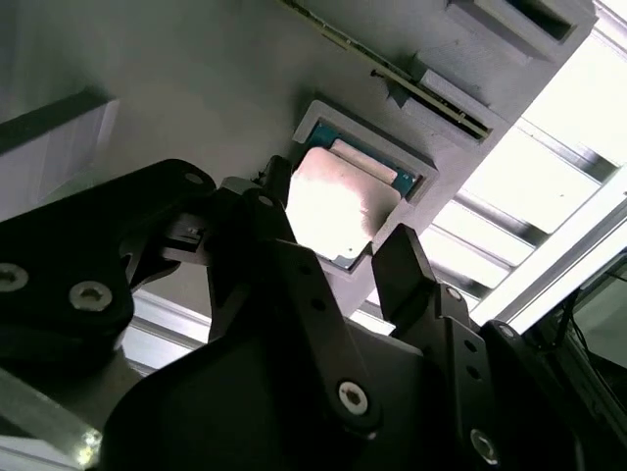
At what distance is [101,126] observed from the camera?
0.15 metres

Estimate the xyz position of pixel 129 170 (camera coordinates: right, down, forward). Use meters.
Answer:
(-0.080, -0.027, 0.170)

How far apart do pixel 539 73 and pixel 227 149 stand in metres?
0.12

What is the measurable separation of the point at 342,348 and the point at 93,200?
0.06 metres

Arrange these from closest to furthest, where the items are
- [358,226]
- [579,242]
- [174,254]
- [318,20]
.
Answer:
1. [174,254]
2. [318,20]
3. [358,226]
4. [579,242]

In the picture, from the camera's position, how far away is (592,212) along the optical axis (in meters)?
0.18

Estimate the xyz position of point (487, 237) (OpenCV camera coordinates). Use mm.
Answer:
(86, 3, 189)

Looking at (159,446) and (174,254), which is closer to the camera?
(159,446)

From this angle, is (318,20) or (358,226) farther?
(358,226)

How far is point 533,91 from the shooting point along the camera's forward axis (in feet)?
0.48

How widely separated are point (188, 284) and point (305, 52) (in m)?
0.13

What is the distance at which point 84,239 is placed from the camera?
0.07m

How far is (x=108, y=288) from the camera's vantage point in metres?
0.07

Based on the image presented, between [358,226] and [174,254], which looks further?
[358,226]

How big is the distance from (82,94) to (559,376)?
105.2cm

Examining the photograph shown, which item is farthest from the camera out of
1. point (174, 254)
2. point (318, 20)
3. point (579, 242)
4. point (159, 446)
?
point (579, 242)

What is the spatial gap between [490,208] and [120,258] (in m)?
0.16

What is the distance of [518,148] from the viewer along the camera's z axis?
164 mm

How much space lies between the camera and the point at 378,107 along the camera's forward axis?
0.499ft

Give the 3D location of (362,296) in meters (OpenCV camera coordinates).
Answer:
(0.027, 0.034, 0.204)

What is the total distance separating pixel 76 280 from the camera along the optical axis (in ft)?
0.22

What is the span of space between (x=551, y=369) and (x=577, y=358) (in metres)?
0.15

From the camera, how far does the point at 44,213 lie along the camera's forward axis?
0.08 m
